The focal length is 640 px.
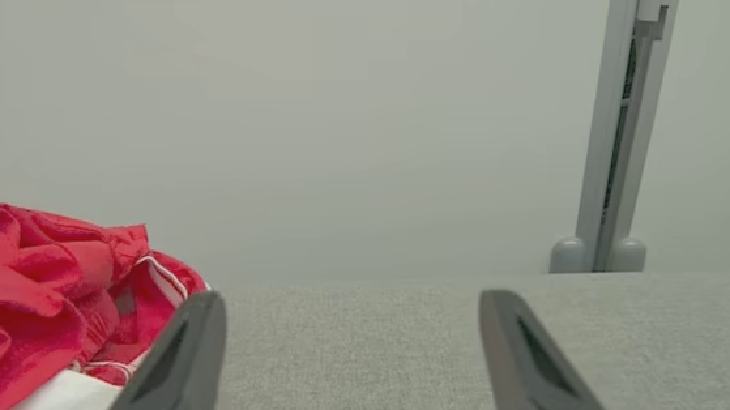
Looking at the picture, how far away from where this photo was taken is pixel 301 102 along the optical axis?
693 millimetres

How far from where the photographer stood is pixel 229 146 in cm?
71.3

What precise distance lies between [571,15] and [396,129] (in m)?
0.214

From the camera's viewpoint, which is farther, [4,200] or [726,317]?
[4,200]

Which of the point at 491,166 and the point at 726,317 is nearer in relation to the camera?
the point at 726,317

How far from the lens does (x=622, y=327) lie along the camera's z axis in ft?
1.201

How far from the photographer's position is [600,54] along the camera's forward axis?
675mm

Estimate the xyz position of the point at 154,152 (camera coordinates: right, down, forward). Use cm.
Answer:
(-23.3, -6.0, 71.5)

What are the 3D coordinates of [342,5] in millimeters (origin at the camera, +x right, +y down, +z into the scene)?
(-22, -201, 650)

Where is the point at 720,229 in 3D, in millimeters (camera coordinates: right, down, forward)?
(426, 28, 768)

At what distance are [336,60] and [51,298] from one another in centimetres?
48.8

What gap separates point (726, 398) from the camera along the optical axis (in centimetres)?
29.8

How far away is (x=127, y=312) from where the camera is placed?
1.137ft

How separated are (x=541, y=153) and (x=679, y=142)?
0.511 ft

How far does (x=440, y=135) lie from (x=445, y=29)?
11.4 centimetres

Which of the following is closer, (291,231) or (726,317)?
(726,317)

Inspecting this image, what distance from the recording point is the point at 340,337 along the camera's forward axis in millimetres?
365

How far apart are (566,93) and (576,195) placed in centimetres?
12.5

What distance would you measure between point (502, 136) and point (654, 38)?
0.184m

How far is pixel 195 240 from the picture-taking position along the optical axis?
2.502ft

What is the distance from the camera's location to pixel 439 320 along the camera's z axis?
1.243 feet
